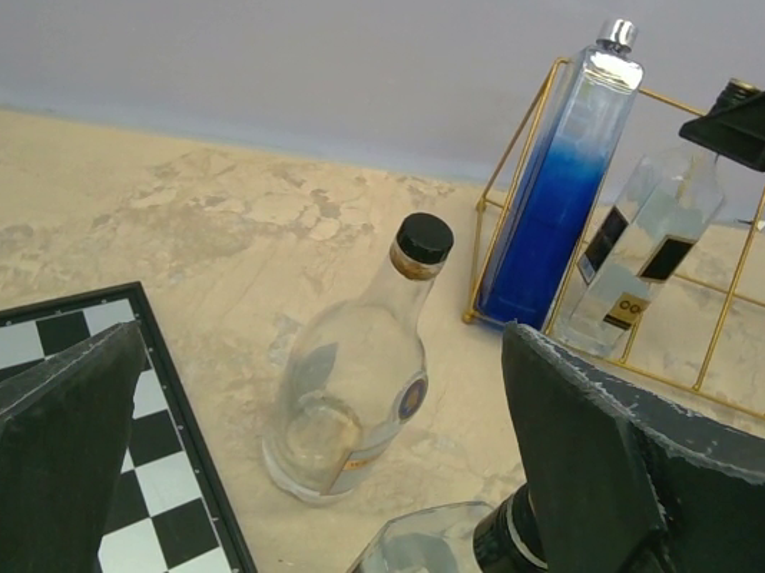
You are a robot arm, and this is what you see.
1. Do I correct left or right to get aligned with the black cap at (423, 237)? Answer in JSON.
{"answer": "right"}
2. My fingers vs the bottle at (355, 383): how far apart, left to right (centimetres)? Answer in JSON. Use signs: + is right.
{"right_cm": 0.9}
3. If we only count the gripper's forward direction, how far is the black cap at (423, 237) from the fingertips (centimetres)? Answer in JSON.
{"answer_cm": 12.6}
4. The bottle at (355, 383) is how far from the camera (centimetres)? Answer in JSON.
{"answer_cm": 36.0}
